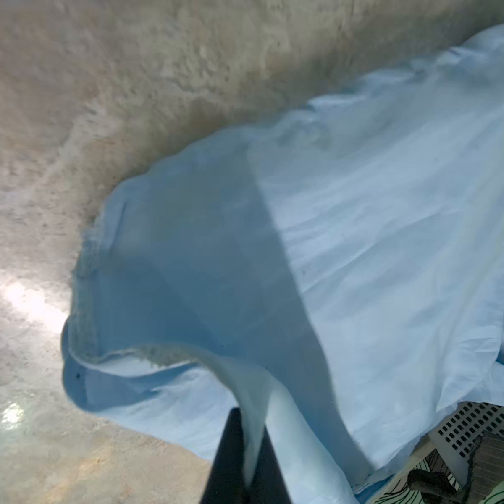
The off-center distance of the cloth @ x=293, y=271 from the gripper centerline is 29 mm to the right.
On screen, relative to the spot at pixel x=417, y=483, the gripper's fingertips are higher.
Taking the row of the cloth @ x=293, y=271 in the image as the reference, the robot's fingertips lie below it.
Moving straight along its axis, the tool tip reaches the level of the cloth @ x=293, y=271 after 66 mm.
